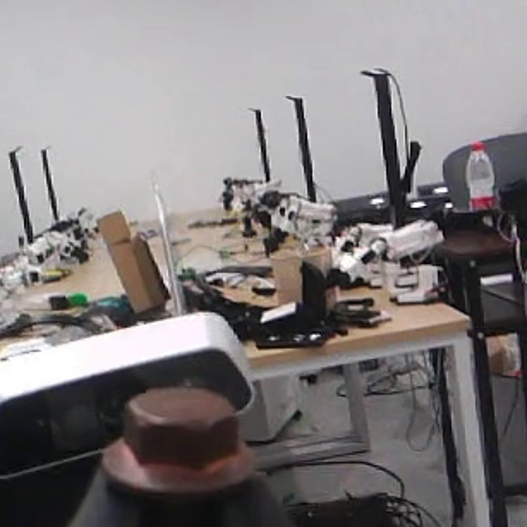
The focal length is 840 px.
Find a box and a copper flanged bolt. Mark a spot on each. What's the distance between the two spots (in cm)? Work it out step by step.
Box: at (133, 260), depth ~ 221.9 cm
Copper flanged bolt: at (182, 445), depth ~ 10.4 cm
Offset across the image ~ 16.7 cm
Depth offset = 221.9 - 10.4 = 211.5 cm
Distance = sqrt(offset across the image**2 + depth offset**2) = sqrt(16.7**2 + 211.5**2) = 212.2 cm
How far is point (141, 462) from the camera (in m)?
0.105
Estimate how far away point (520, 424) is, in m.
2.411
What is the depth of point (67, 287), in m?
2.989
